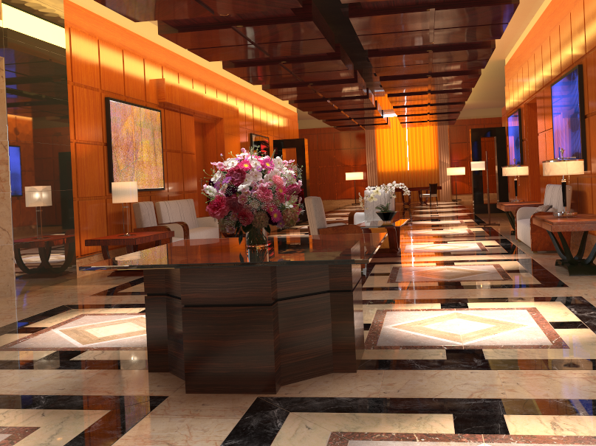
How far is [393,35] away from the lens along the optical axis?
31.3 ft

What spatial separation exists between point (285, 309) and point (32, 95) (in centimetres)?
568

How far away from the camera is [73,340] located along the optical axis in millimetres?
5237

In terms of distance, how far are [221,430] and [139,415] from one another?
20.8 inches

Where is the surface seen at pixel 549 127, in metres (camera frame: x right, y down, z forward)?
(4.40, -1.68, 11.25)

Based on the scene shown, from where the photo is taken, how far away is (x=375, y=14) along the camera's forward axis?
8.35m

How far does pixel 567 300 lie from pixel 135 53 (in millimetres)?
8190

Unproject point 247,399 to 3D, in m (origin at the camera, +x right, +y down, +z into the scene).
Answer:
(-0.27, 0.95, 3.57)

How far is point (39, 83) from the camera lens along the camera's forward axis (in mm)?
8164

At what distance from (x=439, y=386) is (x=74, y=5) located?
7855 millimetres

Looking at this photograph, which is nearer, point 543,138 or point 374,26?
point 374,26

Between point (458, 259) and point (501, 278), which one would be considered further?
point (458, 259)

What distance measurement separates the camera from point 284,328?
12.4 feet

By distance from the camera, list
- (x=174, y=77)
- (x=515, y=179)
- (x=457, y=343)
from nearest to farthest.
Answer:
(x=457, y=343) → (x=515, y=179) → (x=174, y=77)

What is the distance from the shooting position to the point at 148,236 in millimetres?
8814

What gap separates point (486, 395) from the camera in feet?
11.2

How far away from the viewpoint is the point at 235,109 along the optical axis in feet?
53.2

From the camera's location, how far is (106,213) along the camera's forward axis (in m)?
9.94

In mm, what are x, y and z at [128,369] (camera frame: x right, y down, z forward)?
(-1089, 940, 4301)

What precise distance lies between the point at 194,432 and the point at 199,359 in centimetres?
60

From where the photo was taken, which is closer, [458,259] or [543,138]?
[458,259]

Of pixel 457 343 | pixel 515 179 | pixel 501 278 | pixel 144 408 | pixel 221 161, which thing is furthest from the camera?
pixel 221 161

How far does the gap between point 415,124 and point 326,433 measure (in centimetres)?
2383
